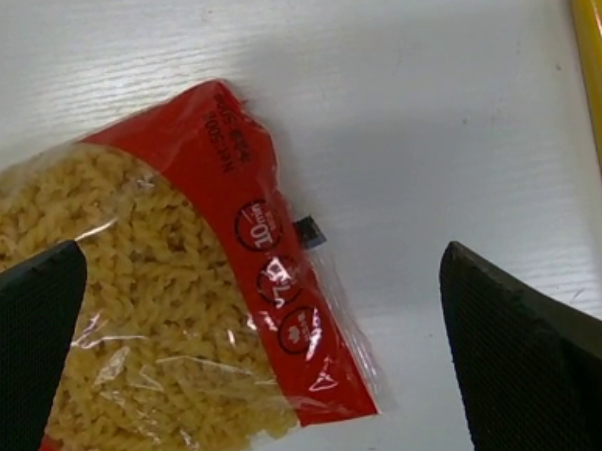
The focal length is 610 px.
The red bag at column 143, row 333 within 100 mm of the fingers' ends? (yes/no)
No.

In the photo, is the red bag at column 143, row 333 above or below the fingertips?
Below.

